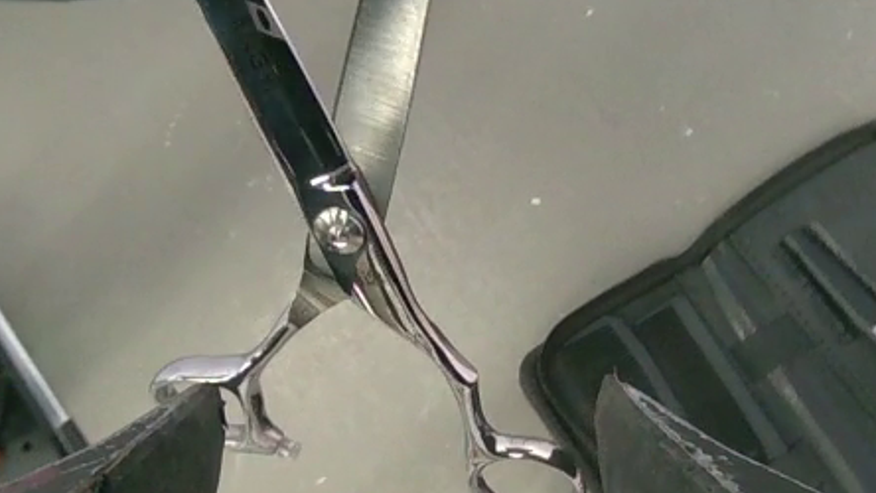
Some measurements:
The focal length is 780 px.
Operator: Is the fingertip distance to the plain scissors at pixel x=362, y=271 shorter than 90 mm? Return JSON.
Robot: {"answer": true}
